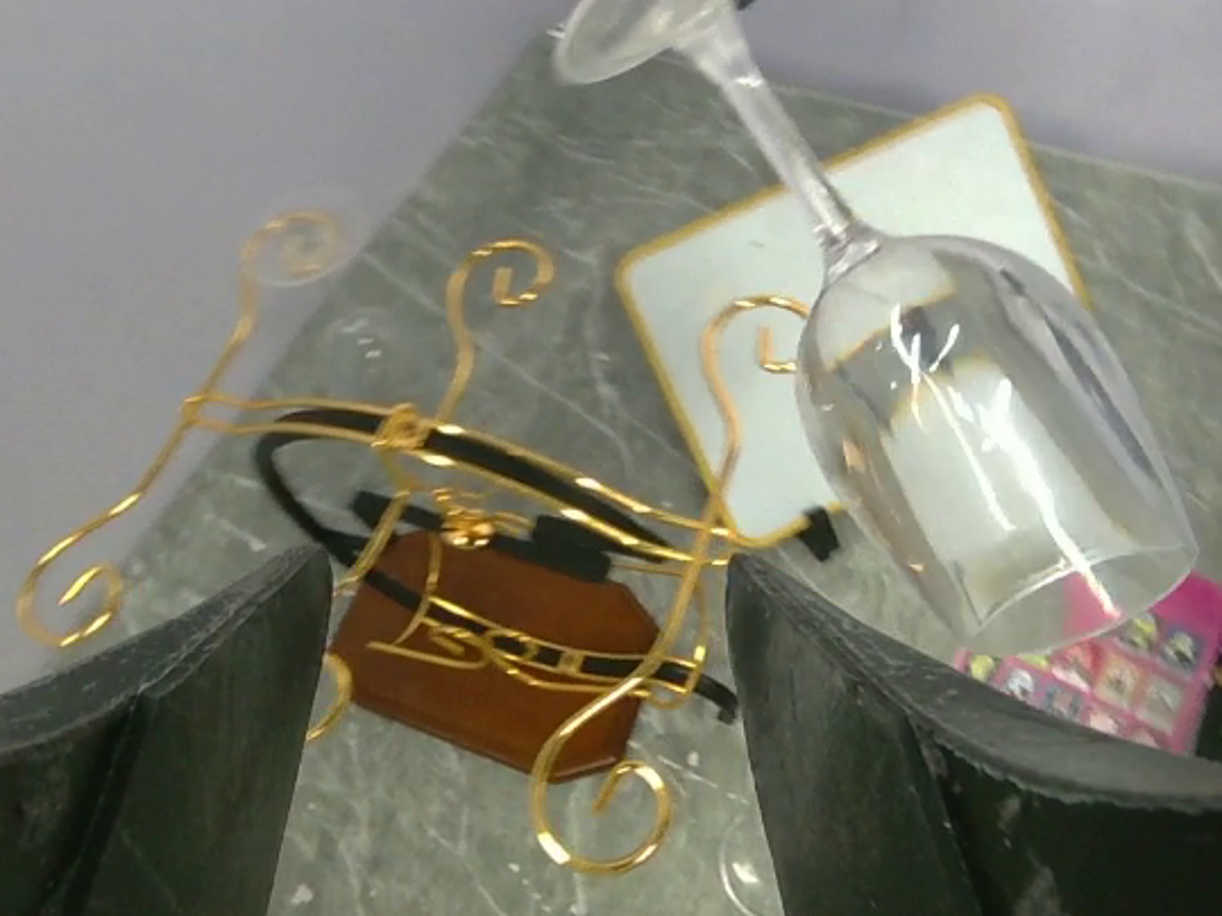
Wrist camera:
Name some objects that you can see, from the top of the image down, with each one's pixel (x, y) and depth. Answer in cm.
1. gold wire rack: [304, 243], 47.6 cm
2. black headband: [563, 545], 38.8 cm
3. brown wooden block: [484, 710], 57.6 cm

